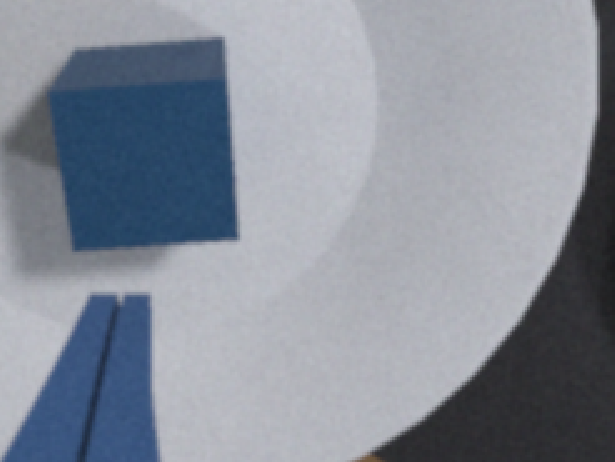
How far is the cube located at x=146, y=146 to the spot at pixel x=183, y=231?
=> That's roughly 24 mm.
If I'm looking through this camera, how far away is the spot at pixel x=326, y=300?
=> Around 266 mm.
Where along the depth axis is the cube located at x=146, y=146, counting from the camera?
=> 196 mm, roughly.
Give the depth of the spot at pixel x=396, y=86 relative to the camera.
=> The spot at pixel x=396, y=86 sits about 239 mm away.
